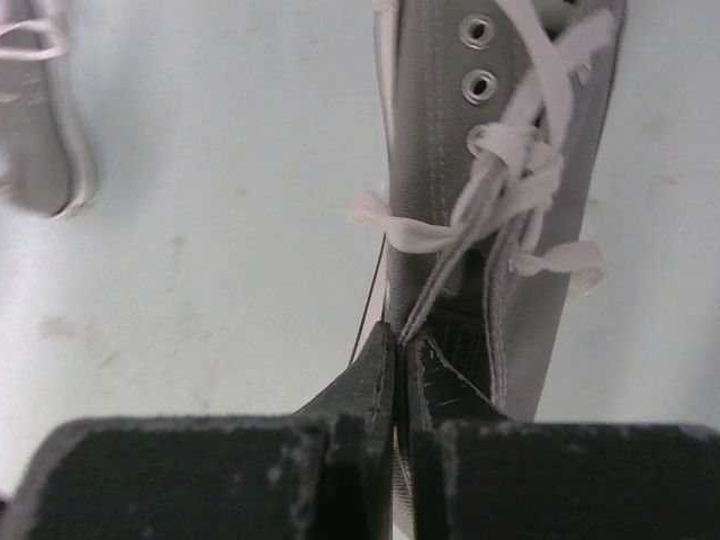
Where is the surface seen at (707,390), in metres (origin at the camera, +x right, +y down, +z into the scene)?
(0.244, 0.085, 0.317)

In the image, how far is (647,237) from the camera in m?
0.328

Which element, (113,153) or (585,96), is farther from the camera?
(113,153)

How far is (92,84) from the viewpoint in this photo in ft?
1.469

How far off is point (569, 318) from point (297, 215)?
0.225 meters

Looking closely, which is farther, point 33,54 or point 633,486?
point 33,54

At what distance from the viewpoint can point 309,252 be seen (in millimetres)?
394

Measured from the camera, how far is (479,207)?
12.4 cm

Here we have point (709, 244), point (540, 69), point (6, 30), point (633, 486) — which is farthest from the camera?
point (6, 30)

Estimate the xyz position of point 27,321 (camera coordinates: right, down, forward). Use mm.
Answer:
(-301, 47, 465)

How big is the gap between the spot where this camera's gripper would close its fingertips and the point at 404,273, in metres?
0.025

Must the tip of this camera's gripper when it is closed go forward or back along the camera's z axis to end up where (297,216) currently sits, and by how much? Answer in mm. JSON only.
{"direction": "forward", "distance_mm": 249}

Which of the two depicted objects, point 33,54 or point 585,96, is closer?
point 585,96

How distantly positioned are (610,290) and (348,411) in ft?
1.026

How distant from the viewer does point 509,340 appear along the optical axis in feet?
0.445

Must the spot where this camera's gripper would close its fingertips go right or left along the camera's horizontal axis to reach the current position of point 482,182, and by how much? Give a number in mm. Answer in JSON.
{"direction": "right", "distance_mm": 19}

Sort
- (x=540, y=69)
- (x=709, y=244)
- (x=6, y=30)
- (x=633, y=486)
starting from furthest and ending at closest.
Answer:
(x=6, y=30) → (x=709, y=244) → (x=540, y=69) → (x=633, y=486)

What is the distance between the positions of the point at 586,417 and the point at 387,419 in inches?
12.50

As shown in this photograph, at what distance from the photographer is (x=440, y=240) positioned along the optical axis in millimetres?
126

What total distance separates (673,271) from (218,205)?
0.356m

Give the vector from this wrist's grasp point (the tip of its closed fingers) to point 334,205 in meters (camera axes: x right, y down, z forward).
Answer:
(-0.032, -0.070, 0.240)

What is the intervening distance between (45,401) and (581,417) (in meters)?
0.460

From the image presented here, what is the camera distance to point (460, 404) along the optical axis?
0.081m

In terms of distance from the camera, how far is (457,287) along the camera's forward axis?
129 mm

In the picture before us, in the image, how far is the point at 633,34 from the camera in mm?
331

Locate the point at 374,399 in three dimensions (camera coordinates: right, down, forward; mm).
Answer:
(3, 23, 85)

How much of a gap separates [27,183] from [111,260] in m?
0.086
